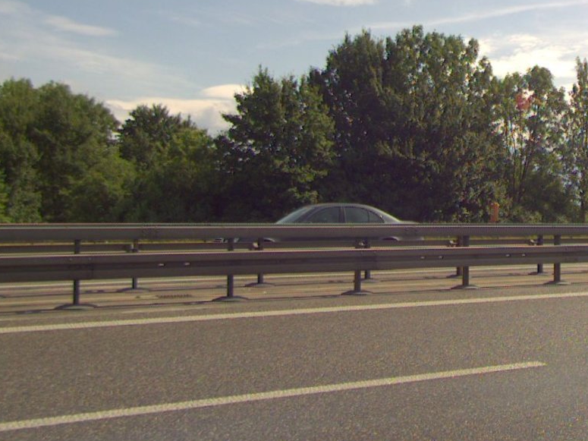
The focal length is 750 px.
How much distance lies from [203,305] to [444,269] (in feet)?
20.6

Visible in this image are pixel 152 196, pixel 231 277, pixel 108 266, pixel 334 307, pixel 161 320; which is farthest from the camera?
pixel 152 196

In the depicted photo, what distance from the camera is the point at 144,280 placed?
13.0 metres

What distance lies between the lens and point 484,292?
10715mm

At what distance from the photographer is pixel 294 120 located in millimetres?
36703

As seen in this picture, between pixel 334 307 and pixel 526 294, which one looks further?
pixel 526 294

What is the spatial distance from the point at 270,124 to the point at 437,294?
2814cm

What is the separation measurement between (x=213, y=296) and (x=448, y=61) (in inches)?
1419

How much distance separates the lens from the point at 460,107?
42.8 m

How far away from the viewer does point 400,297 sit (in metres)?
10.3

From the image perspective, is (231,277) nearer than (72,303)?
No

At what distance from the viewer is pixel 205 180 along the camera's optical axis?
124ft

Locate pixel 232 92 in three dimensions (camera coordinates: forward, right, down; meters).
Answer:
(37.92, -2.92, -6.08)

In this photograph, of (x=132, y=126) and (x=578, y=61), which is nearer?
(x=578, y=61)

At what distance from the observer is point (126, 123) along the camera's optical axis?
7275cm

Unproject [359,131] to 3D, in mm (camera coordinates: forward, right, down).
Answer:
(42254, 3699, -4830)

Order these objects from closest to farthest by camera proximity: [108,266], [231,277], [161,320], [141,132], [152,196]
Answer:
[161,320] → [108,266] → [231,277] → [152,196] → [141,132]

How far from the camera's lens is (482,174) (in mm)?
43129

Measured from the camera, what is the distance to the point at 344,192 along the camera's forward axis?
3811 centimetres

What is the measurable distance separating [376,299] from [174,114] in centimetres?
6766

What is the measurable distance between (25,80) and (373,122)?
3858 centimetres

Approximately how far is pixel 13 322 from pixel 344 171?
3259 cm

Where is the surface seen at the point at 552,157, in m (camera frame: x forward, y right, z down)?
(41.75, 15.03, -3.51)
